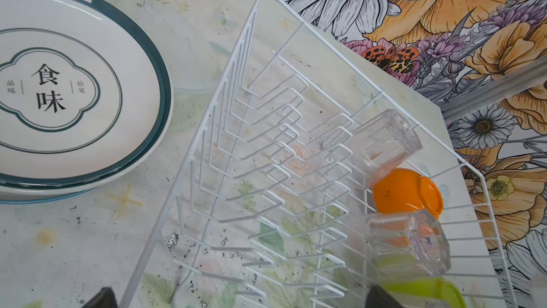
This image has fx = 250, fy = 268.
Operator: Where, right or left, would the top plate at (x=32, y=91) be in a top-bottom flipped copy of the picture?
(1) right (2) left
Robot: (2)
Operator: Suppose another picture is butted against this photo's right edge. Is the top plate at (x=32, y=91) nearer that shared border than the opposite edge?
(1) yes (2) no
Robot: (2)
